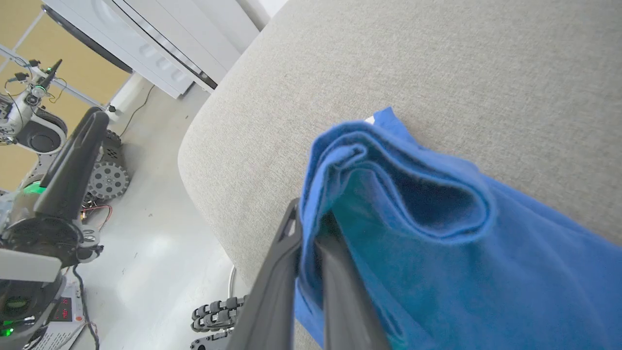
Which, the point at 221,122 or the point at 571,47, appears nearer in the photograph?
the point at 571,47

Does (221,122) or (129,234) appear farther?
(129,234)

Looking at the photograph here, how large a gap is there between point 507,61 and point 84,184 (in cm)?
35.3

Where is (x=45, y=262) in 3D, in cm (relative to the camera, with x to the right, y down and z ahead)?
(-18.3, 6.2, 15.7)

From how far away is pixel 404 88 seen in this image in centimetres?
23.0

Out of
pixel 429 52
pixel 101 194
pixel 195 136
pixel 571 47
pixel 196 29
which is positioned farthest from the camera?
pixel 101 194

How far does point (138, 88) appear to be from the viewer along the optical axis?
2.625 metres

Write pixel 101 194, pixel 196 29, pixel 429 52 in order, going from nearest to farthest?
pixel 429 52
pixel 196 29
pixel 101 194

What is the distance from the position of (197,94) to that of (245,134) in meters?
1.646

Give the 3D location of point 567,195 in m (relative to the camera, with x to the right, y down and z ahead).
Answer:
(0.158, 0.013, 0.139)

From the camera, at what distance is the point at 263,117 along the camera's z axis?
318mm

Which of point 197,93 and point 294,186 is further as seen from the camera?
point 197,93

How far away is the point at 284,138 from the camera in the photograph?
11.03 inches

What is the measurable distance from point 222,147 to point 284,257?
313 mm

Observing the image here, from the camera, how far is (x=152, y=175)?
1.531 m

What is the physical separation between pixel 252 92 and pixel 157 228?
118.6cm

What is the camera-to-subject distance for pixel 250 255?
25.8cm

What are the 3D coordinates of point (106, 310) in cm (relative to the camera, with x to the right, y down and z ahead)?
(-98.9, 66.6, 112.5)

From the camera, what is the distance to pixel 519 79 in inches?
7.19

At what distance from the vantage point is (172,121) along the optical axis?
1.783 meters

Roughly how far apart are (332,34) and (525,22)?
0.700ft

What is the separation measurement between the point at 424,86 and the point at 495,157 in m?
0.092

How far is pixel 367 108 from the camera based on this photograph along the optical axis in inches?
9.43
